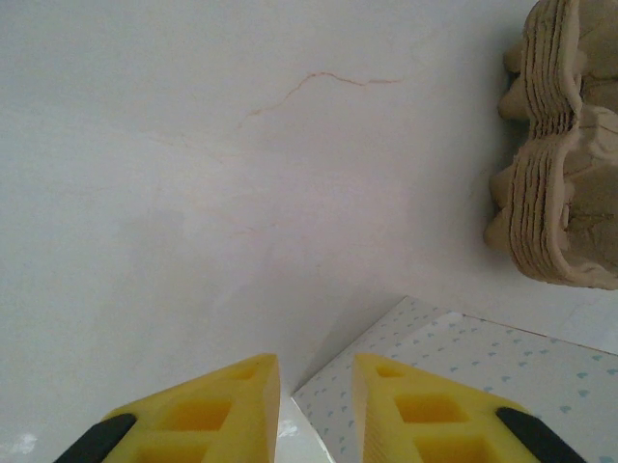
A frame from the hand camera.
Input: Please tell me whether point (20, 160) or point (329, 69) is farther from the camera. Reply in plain English.
Output: Point (329, 69) is more distant.
Input: Depth estimate for point (42, 339), please. Reply in plain English.
Output: Approximately 19.9 centimeters.
Input: How far does the camera sit from point (455, 242)? Reply in plain English.
Output: It's 30.0 centimeters away.
Input: Let me know the depth of point (214, 40). Reply in plain English.
Output: Roughly 23.1 centimeters.
Input: Compute the depth of point (75, 181) in camera coordinates. Reply in plain English.
Output: It's 20.4 centimeters away.
